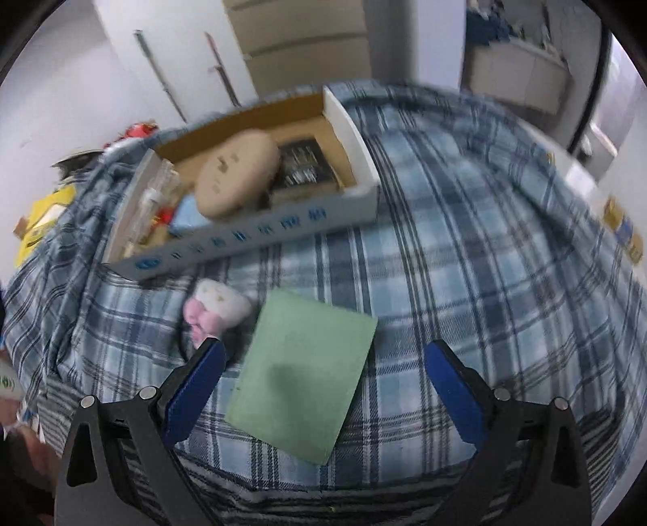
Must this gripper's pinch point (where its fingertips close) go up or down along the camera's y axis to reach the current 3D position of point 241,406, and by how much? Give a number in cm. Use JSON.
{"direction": "down", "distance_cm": 4.8}

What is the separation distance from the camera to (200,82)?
3.635ft

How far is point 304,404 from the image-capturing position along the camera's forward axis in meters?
0.127

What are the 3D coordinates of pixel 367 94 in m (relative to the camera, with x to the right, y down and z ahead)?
(0.058, -0.225, 0.258)

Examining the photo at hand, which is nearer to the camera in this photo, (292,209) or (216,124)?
(292,209)

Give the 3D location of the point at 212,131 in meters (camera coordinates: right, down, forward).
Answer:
(-0.136, -0.171, 0.252)

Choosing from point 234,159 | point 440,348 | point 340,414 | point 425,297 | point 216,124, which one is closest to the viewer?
point 440,348

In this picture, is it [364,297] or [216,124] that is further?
[216,124]

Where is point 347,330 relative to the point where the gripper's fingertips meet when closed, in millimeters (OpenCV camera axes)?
(13, -2, 9)

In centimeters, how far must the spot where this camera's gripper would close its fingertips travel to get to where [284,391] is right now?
4.1

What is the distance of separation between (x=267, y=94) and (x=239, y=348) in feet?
3.732

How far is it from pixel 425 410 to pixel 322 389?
0.062 meters

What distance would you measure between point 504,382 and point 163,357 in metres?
0.238

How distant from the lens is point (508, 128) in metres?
0.174

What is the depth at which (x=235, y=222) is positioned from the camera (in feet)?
0.502

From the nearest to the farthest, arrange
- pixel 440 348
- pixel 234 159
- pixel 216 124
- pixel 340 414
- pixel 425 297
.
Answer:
1. pixel 440 348
2. pixel 340 414
3. pixel 425 297
4. pixel 234 159
5. pixel 216 124

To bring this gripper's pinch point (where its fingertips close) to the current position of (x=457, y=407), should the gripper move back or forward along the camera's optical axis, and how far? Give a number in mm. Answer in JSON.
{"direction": "back", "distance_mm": 57}

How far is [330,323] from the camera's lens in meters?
0.142

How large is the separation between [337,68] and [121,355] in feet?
3.799

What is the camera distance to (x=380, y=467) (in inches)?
4.22

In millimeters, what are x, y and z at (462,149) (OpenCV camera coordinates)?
(149, -129, 212)

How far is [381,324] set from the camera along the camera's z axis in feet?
0.490

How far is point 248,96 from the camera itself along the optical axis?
124.3cm

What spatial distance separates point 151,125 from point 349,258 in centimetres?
334.8

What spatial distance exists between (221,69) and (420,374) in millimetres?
1407

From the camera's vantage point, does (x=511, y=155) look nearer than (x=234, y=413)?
No

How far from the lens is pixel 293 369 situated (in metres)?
0.136
